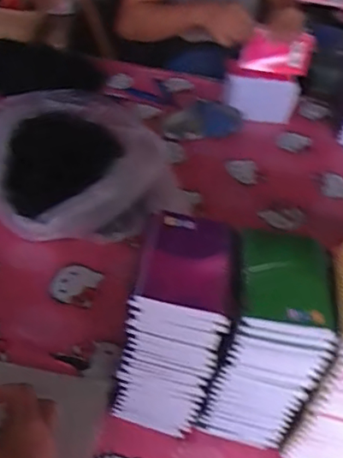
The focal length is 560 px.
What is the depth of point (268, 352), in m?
0.58
